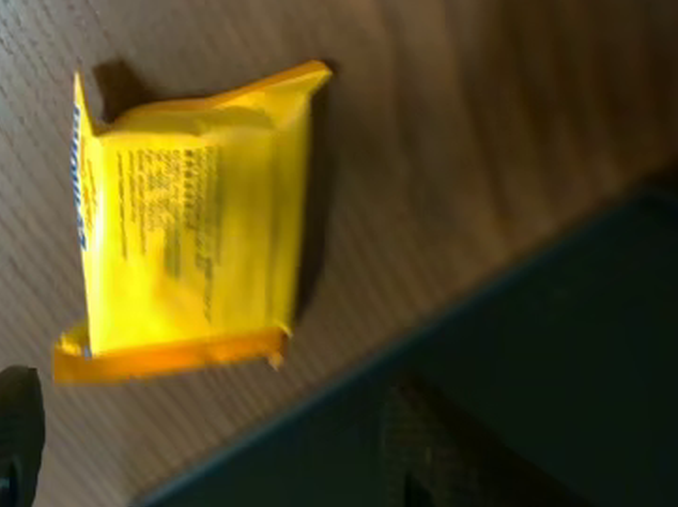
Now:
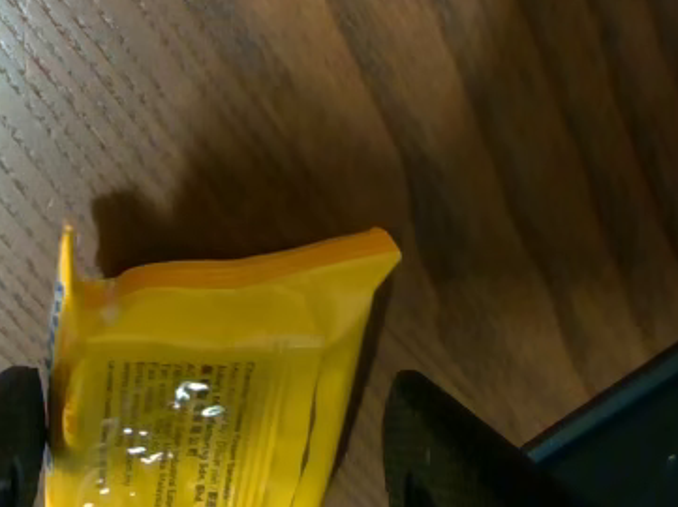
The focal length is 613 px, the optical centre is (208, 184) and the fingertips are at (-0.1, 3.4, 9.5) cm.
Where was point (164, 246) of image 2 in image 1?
[151, 98]
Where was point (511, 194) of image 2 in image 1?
[463, 80]
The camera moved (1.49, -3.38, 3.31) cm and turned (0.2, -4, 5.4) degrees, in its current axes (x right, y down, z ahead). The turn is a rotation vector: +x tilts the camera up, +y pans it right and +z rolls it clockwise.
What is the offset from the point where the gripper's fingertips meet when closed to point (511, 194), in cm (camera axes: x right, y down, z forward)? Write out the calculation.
Same point in image 1: (463, 80)
Lens distortion: small
With the camera's turn undone = (463, 80) rotated by (-0.2, 4, -5.4) degrees = (503, 53)
Shift in y = 53 - 194 = -141 px
Pixels from centre = 53 - 184 = -131 px
Depth = (focal length × move down - pixels from centre × move ahead) / shift = (613 × (-3.38) - (-131) × 3.31) / (-141) = (-2071.94 - (-433.61)) / (-141) = -1638.33 / (-141) = 11.6 cm
Right of the camera = (x - centre x) × depth / focal length = (511 - 208) × 11.6 / 613 = 5.7 cm
Down from the camera = (y - centre y) × depth / focal length = (194 - 184) × 11.6 / 613 = 0.2 cm
Offset = (right, down, depth) - fingertips = (5.7, 0.2, 11.6) - (-0.1, 3.4, 9.5) = (5.8, -3.2, 2.1) cm
Between the fingers? no
